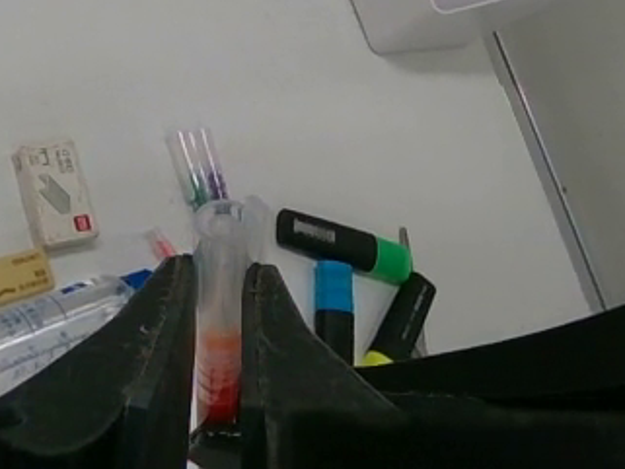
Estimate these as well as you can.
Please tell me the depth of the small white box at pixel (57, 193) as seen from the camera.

38.1 cm.

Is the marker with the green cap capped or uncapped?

Capped

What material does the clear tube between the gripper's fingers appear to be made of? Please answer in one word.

Plastic

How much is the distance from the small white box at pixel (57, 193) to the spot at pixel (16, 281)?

5.1 cm.

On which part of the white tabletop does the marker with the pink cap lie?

No marker with a pink cap is visible; the caps of the thick black markers are green, blue and yellow.

